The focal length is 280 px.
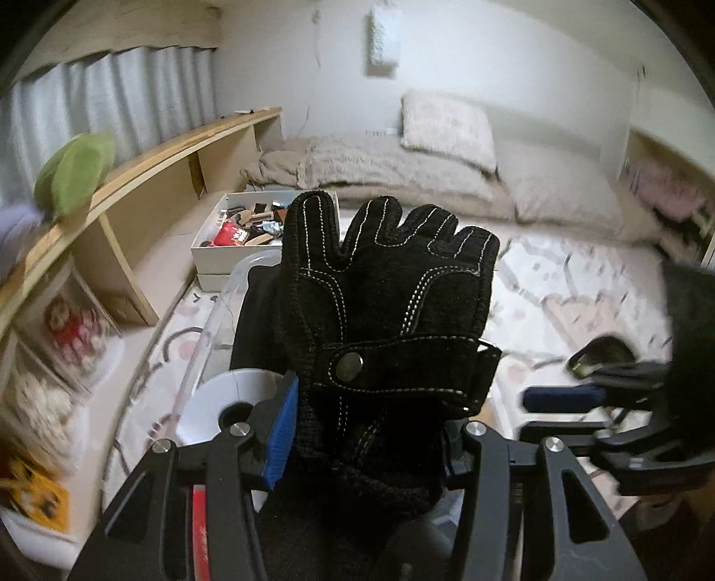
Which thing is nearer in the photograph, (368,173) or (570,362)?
(570,362)

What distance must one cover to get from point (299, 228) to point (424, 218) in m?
0.09

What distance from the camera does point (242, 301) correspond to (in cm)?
25.2

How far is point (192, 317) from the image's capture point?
18.92 inches

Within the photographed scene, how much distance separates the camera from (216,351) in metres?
0.21

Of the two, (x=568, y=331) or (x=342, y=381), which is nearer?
(x=342, y=381)

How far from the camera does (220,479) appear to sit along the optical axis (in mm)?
53

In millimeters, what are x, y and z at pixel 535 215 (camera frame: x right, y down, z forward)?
(671, -339, 821)

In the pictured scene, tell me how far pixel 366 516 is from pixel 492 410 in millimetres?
385

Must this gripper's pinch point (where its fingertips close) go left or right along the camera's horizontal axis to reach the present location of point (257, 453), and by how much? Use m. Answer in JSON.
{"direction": "left", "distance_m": 0.029}

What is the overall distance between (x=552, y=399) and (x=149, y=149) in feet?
3.53

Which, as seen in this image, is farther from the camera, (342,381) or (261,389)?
(261,389)

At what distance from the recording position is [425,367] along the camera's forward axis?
0.08 metres

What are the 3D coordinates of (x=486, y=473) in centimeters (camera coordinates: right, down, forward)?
(3.4, 4.4, 5.6)

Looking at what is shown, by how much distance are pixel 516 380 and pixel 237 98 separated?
147.9cm

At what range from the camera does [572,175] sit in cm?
80.9

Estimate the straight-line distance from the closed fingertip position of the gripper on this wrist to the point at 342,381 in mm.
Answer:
27

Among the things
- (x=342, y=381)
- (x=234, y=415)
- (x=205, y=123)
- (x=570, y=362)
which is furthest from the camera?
(x=205, y=123)

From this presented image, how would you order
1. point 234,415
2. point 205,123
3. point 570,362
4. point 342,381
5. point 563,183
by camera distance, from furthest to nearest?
point 205,123 → point 563,183 → point 570,362 → point 234,415 → point 342,381

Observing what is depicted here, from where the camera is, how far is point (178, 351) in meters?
0.41

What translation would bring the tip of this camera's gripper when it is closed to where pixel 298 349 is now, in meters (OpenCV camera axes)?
(-0.025, -0.015, -0.008)

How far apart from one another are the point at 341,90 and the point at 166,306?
110.0 centimetres

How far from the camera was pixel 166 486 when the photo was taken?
47 millimetres

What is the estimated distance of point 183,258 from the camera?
594 millimetres

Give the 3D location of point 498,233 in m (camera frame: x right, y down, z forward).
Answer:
(0.460, -0.236, 0.777)

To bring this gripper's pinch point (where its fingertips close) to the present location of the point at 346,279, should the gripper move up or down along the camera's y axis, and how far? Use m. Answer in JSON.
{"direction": "up", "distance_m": 0.050}

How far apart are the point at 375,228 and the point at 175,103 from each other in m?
1.08
